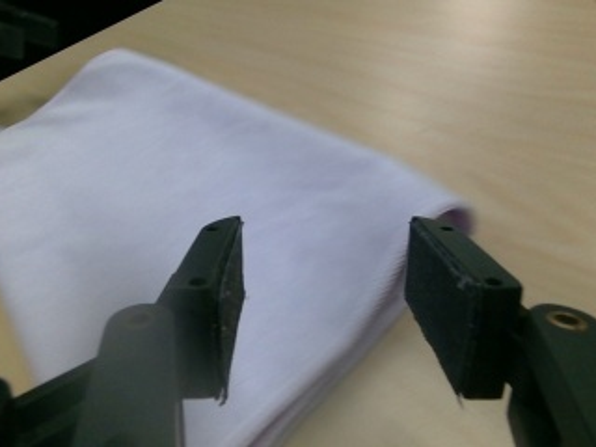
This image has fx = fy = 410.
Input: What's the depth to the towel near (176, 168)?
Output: Roughly 29.3 cm
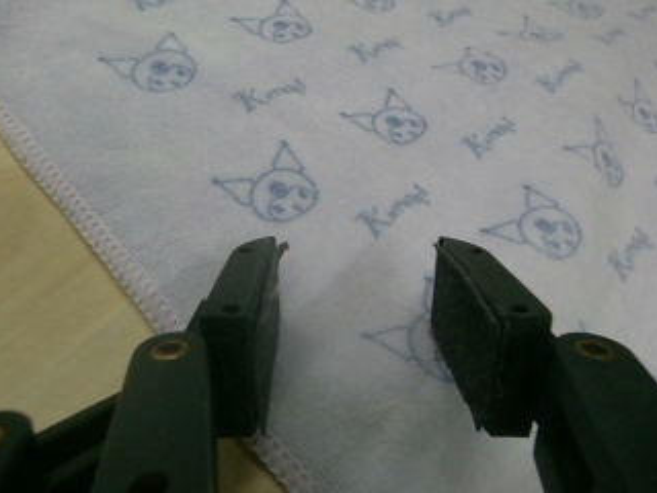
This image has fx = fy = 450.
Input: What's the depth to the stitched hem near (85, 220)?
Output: Roughly 11.4 cm
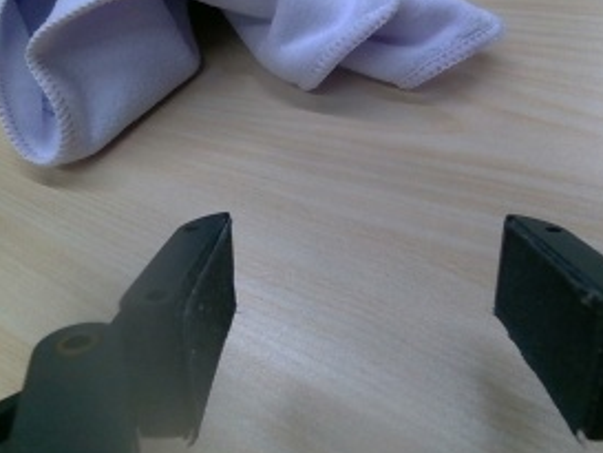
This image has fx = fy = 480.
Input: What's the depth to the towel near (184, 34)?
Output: Roughly 21.0 cm
